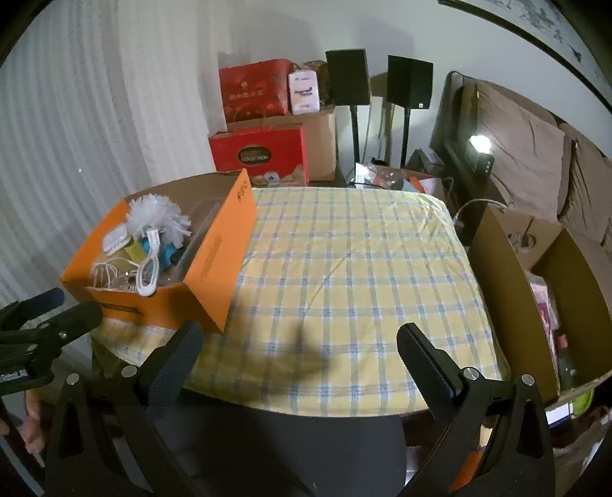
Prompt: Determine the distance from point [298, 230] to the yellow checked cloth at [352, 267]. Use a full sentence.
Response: Taking depth into account, point [298, 230] and the yellow checked cloth at [352, 267] are 0.117 m apart.

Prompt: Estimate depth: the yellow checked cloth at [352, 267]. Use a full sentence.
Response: Seen from the camera, the yellow checked cloth at [352, 267] lies at a depth of 0.318 m.

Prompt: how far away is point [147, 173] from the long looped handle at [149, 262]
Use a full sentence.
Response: Taking depth into account, the long looped handle at [149, 262] and point [147, 173] are 0.352 m apart.

